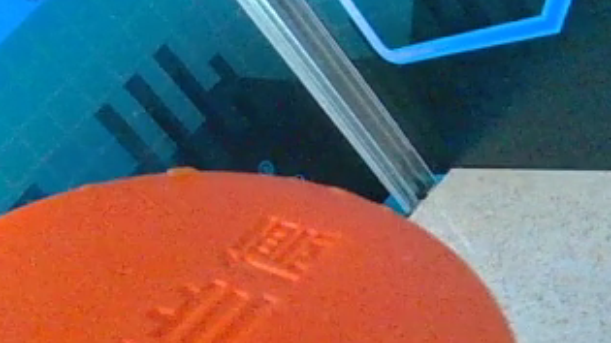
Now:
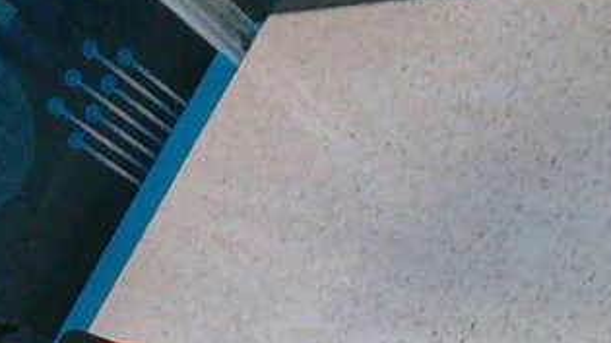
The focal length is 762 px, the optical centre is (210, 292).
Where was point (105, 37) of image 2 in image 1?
[283, 161]
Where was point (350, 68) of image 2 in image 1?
[542, 230]
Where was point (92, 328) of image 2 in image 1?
out of view
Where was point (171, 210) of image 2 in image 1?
hidden
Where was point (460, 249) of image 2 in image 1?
out of view
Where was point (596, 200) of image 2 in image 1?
out of view
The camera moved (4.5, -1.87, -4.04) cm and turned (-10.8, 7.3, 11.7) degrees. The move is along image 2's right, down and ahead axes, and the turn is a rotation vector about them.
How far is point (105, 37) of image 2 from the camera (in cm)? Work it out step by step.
Same point in image 1: (283, 161)
Lens distortion: small
Without the rotation = (283, 161) rotated by (10.8, -7.3, -11.7) degrees = (143, 5)
Shift in x = 143 - 105 = 38 px
Pixels from centre = 143 - 210 = -67 px
Depth = (focal length * move right - pixels from centre * move ahead) / shift = (762 * 4.5 - (-67) * (-4.04)) / 38 = (3429 - 270.68) / 38 = 3158.32 / 38 = 83.1 cm
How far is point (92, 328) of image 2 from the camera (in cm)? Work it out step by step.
Same point in image 1: out of view, so can't triangulate
Depth ~ 81.3 cm
